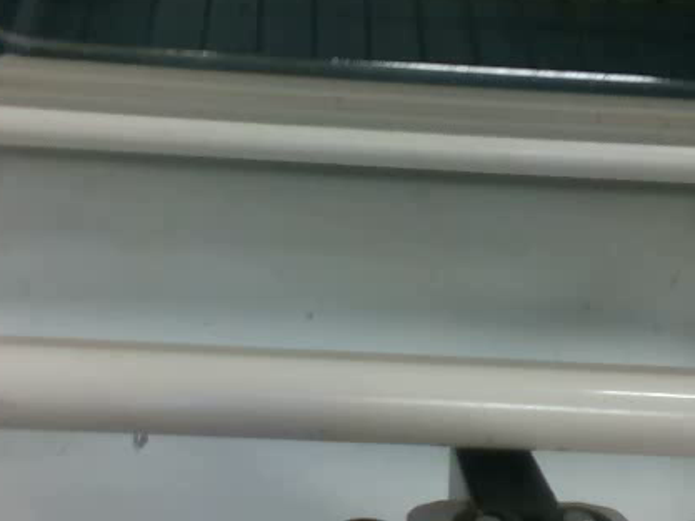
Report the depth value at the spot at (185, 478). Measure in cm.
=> I'd estimate 34.2 cm.
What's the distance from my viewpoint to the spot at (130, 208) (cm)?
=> Looks like 43.2 cm.
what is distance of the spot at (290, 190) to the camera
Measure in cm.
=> It's 45.1 cm away.
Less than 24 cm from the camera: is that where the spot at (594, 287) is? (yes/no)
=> No
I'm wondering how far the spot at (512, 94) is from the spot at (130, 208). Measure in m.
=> About 0.166 m.
